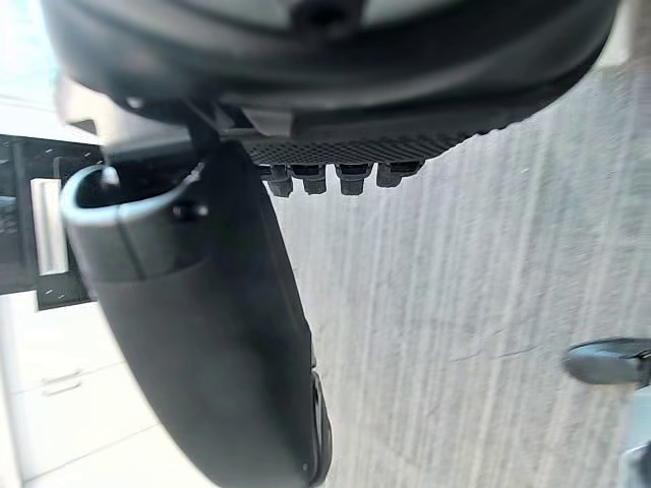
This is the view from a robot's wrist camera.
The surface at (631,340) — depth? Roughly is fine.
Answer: Around 475 mm
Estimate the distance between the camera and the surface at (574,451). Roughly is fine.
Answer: Around 544 mm
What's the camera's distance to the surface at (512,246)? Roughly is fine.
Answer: Around 586 mm
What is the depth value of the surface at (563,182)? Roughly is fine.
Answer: Around 524 mm
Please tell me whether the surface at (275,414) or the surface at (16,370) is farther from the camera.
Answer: The surface at (16,370)
